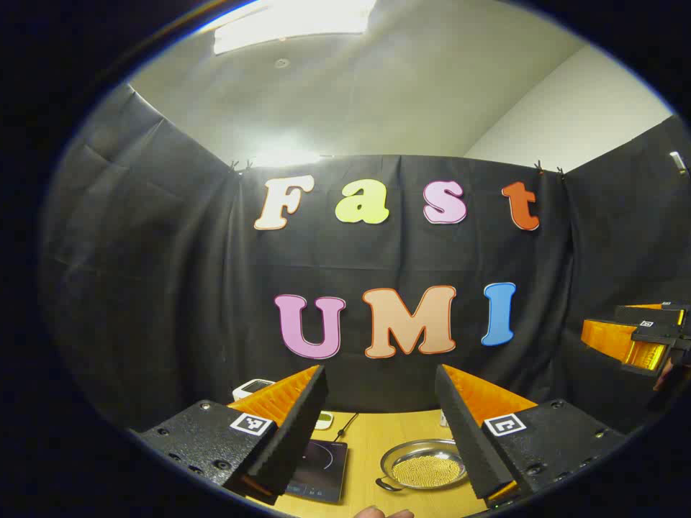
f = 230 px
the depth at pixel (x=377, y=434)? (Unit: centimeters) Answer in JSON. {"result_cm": 58.3}
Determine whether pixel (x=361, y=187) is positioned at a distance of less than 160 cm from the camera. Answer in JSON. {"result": true}
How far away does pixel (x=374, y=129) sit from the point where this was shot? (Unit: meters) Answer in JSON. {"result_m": 2.081}
